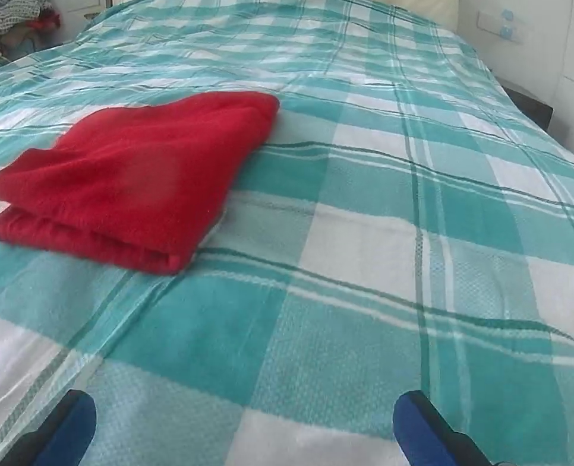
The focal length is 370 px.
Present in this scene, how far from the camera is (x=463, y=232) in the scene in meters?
0.267

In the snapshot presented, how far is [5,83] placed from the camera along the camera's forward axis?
2.343ft

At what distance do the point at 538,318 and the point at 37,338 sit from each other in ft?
1.018

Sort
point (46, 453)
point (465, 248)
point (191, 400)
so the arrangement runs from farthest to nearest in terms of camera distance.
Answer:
point (465, 248)
point (191, 400)
point (46, 453)

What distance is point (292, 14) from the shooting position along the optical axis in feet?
4.010

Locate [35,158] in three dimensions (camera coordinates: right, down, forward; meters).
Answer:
(-0.197, -0.068, 0.241)

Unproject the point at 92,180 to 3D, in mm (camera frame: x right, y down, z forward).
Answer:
(-130, -39, 222)

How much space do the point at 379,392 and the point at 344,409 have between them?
0.020 metres

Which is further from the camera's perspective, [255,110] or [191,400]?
[255,110]

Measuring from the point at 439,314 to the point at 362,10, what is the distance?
1410 millimetres

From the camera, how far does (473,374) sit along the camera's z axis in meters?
0.165

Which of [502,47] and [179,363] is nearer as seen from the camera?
[179,363]

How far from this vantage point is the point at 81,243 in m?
0.208

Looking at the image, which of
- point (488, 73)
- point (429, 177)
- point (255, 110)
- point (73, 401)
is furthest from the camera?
point (488, 73)

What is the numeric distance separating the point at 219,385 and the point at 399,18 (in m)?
1.523

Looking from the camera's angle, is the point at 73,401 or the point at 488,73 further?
the point at 488,73

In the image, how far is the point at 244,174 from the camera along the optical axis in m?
0.302

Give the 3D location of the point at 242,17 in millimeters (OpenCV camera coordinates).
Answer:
(-142, -838, 1226)

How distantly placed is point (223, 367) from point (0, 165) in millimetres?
367

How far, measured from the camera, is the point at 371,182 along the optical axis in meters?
0.303

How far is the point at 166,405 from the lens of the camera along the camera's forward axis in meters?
0.136

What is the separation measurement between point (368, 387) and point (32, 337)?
0.578ft

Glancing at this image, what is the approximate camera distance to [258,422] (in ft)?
0.443
